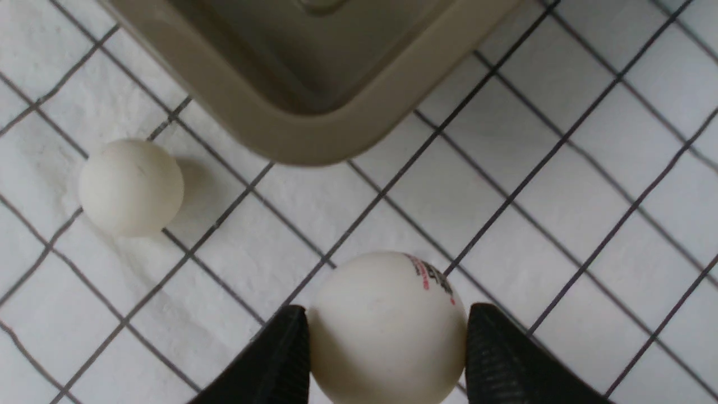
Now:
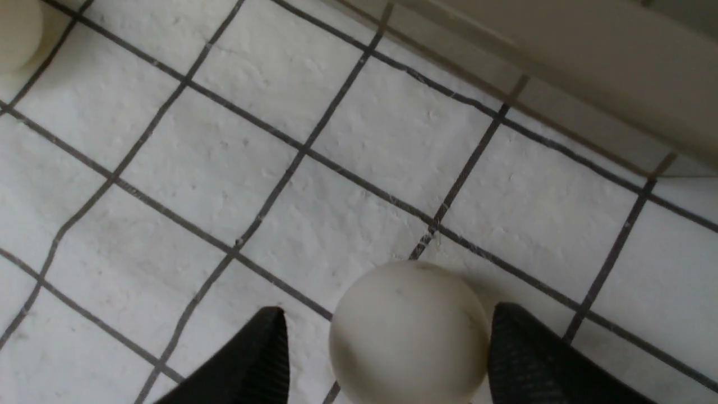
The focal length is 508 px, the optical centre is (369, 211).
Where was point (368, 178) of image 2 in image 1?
[137, 81]
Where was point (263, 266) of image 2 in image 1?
[54, 124]
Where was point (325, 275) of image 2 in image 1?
[94, 138]
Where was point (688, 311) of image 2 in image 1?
[318, 204]
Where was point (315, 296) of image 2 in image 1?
[85, 150]
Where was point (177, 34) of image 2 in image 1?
out of view
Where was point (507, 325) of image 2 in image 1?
on the gripper
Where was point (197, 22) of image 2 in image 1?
out of view
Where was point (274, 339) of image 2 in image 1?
on the gripper
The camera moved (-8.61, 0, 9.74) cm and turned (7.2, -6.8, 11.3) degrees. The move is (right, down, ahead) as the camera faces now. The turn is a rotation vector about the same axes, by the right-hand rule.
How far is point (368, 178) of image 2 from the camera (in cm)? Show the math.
In image 1: (137, 81)
Lens distortion: small
Corrected for the turn = (137, 81) rotated by (-7.2, 6.8, -11.3) degrees = (196, 190)
Shift in x = 196 − 368 = -172 px
Pixels from centre = 196 − 369 = -173 px
Depth = (focal length × move right − pixels from centre × move ahead) ÷ shift = (508 × (-8.61) − (-173) × 9.74) ÷ (-172) = (-4373.88 − (-1685.02)) ÷ (-172) = -2688.86 ÷ (-172) = 15.6 cm
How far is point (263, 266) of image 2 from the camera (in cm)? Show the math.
In image 1: (54, 124)
Lens distortion: small
Corrected for the turn = (54, 124) rotated by (-7.2, 6.8, -11.3) degrees = (129, 245)
Shift in x = 129 − 263 = -134 px
Pixels from centre = 129 − 369 = -240 px
Depth = (focal length × move right − pixels from centre × move ahead) ÷ shift = (508 × (-8.61) − (-240) × 9.74) ÷ (-134) = (-4373.88 − (-2337.6)) ÷ (-134) = -2036.28 ÷ (-134) = 15.2 cm
